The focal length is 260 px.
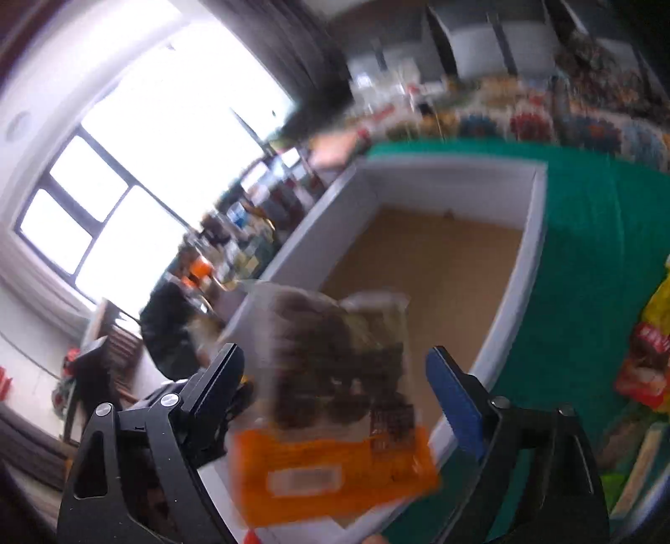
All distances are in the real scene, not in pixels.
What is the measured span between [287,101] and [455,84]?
1112 mm

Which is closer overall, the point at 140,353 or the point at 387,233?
the point at 387,233

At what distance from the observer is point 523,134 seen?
51.3 cm

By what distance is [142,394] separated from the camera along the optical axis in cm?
155.1

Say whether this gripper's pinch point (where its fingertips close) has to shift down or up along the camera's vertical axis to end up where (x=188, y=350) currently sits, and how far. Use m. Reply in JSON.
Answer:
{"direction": "down", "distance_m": 0.139}

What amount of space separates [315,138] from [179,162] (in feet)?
6.571

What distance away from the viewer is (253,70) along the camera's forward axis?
128.4 cm

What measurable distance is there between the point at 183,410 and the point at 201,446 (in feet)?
0.044

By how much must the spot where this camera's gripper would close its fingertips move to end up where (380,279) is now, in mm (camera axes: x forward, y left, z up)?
(247, -71, 33)

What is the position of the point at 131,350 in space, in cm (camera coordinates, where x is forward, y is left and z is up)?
(207.5, 213.8, -78.9)

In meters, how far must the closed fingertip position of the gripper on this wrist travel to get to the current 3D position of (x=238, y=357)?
0.048

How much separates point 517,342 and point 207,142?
125.22 inches

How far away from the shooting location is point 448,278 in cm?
31.3

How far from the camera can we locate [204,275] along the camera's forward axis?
871mm

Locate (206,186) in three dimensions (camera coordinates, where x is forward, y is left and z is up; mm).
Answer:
(2617, 1440, 1049)

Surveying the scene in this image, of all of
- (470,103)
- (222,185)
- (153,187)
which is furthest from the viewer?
(222,185)

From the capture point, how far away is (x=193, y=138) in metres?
2.308

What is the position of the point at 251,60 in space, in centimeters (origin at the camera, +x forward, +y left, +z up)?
(118.7, 51.8, 141.1)

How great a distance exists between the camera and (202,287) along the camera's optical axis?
839mm

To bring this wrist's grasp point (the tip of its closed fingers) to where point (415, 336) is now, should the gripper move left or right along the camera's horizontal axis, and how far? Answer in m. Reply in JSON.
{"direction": "right", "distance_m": 0.100}

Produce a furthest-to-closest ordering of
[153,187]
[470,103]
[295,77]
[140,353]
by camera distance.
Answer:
1. [153,187]
2. [140,353]
3. [295,77]
4. [470,103]

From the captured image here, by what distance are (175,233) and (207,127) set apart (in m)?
1.282

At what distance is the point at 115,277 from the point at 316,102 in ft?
8.729

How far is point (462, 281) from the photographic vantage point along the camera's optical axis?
298mm

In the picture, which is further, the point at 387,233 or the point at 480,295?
the point at 387,233

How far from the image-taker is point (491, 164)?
241mm

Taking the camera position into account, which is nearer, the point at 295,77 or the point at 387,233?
the point at 387,233
